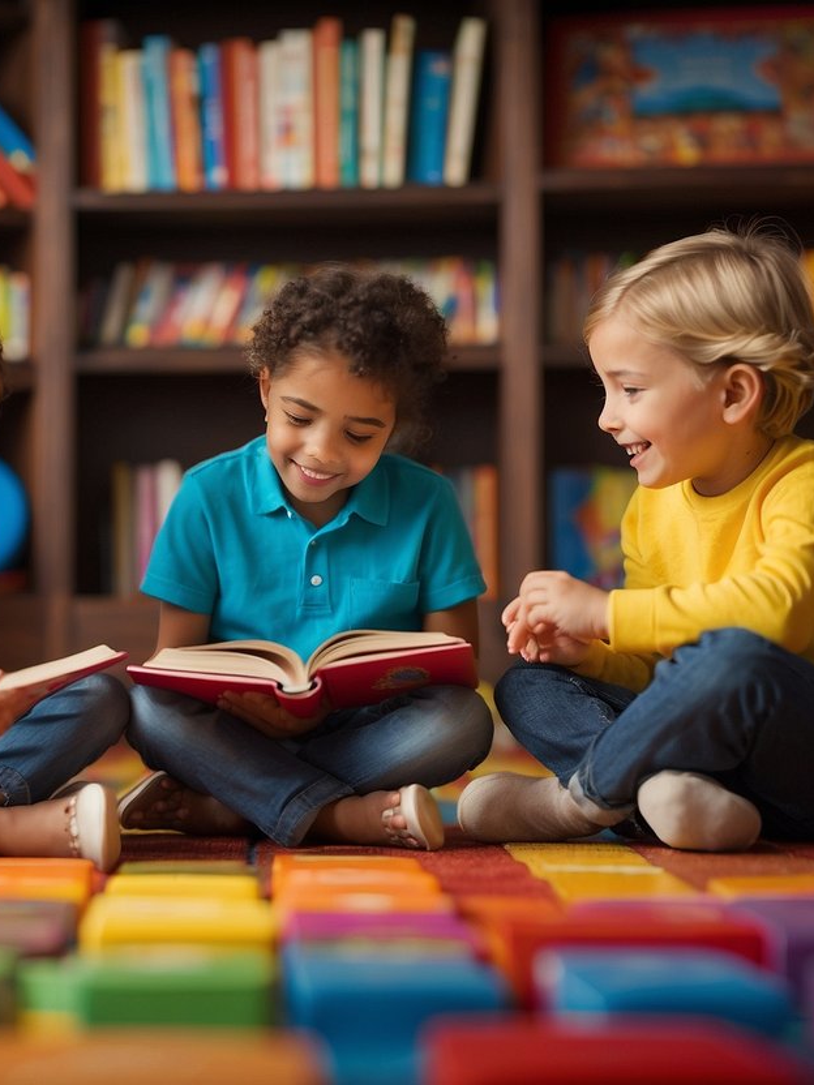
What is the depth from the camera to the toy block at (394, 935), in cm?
78.6
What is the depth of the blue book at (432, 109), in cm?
262.3
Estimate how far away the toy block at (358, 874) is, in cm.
109.6
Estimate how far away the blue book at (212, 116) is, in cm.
265.0
